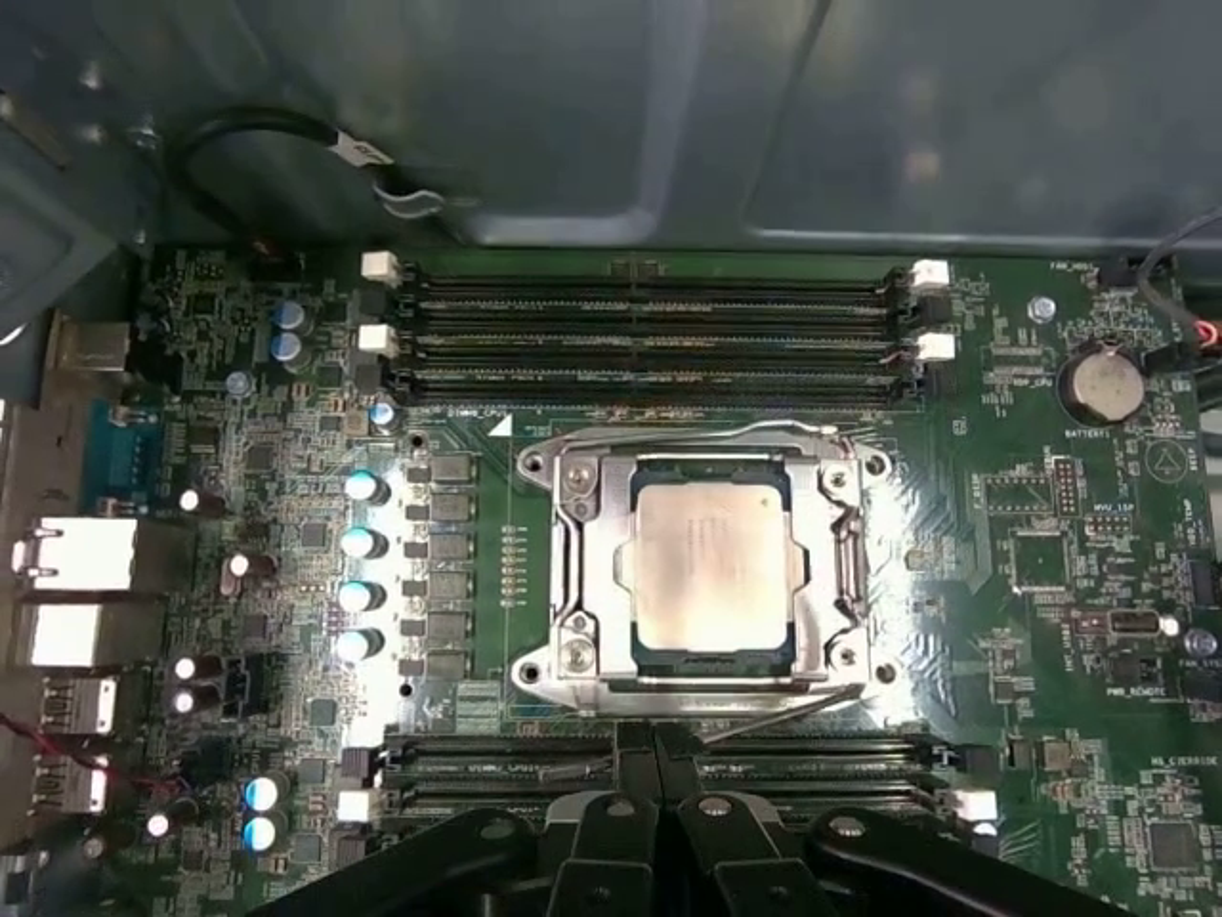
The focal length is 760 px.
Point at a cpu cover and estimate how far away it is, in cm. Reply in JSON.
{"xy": [596, 572], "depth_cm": 19.8}
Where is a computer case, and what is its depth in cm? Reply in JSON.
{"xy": [573, 115], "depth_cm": 16.6}
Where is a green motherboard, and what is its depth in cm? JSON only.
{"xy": [993, 514], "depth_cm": 20.9}
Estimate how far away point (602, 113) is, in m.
0.165
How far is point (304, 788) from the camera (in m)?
0.193
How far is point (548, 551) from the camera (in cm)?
20.4
